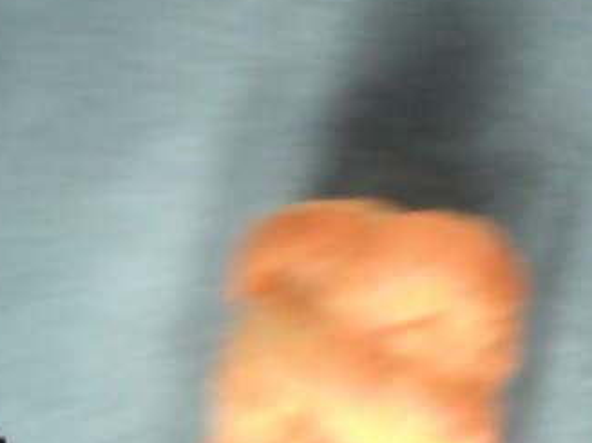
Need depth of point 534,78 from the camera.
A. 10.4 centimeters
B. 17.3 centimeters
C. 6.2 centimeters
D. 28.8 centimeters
B
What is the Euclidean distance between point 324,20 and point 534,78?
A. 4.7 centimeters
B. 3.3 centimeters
A
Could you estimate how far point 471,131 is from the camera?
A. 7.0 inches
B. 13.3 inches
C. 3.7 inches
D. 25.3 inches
A
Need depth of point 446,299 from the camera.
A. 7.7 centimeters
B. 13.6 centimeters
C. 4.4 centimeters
B
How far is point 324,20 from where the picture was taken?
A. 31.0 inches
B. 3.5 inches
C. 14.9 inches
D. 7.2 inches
D
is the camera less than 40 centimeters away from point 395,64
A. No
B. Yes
B
